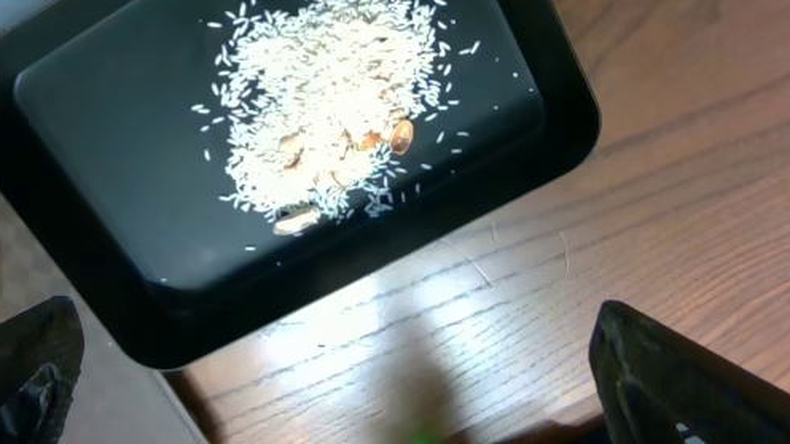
Determine if the end effector, advanced 12 centimetres along its pointing direction, would still be short of the black tray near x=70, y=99. Answer yes or no.
Yes.
how far is the black tray off the gripper centerline, left or right? Report lengths in cm. No need to be exact.
Left by 14 centimetres.
